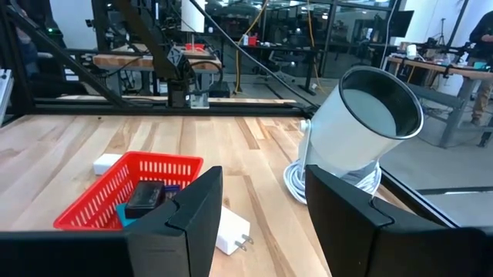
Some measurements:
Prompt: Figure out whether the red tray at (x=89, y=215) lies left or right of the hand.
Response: Left.

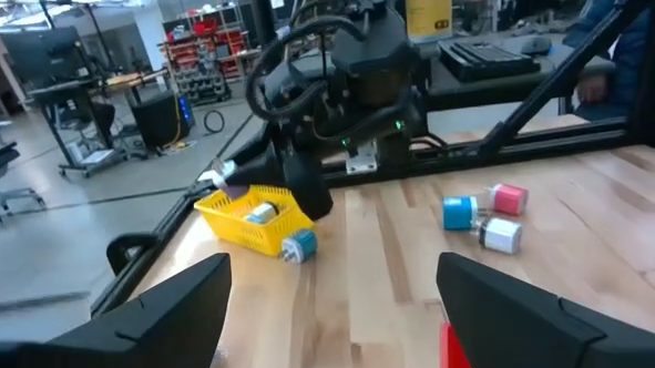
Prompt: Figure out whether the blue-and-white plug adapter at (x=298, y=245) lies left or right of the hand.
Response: Left.

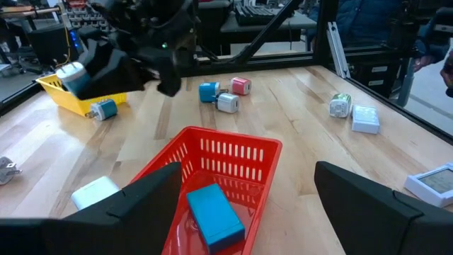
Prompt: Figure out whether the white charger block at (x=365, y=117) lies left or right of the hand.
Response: Right.

